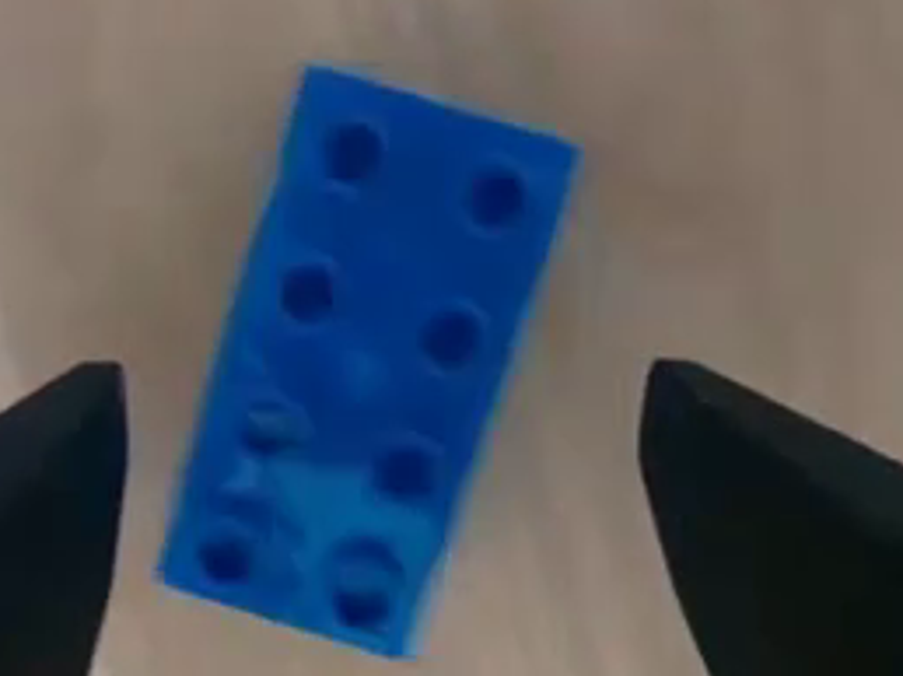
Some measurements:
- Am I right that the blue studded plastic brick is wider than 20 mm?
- yes
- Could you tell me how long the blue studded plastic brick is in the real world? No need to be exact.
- about 65 mm
